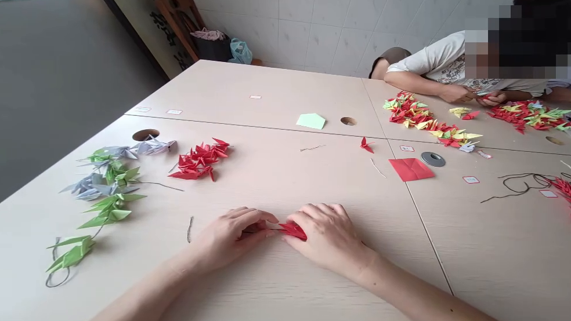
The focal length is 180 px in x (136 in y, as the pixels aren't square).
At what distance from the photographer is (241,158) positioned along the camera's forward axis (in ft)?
1.41

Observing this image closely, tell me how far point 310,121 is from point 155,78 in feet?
4.43

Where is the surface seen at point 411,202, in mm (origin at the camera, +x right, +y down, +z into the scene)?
(265, 117, 363)

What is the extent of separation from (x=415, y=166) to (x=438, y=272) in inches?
10.74

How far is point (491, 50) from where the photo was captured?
0.49 meters

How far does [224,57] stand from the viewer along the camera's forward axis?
4.632ft

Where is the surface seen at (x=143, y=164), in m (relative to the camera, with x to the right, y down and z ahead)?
(-0.298, 0.010, 0.423)

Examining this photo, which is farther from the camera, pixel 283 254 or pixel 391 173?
pixel 391 173

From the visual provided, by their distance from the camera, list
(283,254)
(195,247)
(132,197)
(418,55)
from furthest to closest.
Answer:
(418,55) → (132,197) → (283,254) → (195,247)

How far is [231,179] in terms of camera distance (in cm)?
38.9

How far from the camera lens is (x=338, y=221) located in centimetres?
26.3

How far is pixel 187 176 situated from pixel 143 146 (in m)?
0.16

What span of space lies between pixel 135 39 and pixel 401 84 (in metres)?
1.49

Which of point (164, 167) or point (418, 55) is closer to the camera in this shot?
point (164, 167)

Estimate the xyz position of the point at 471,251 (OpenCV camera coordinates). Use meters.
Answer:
(0.332, 0.216, 0.304)

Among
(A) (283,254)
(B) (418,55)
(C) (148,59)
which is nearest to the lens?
(A) (283,254)

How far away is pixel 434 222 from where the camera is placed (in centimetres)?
33.6

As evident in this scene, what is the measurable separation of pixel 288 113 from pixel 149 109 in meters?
0.40

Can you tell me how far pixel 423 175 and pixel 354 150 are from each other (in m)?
0.18

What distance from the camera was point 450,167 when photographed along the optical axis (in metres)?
0.44

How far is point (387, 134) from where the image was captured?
0.52 m

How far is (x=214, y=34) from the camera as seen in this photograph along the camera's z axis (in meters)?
1.28
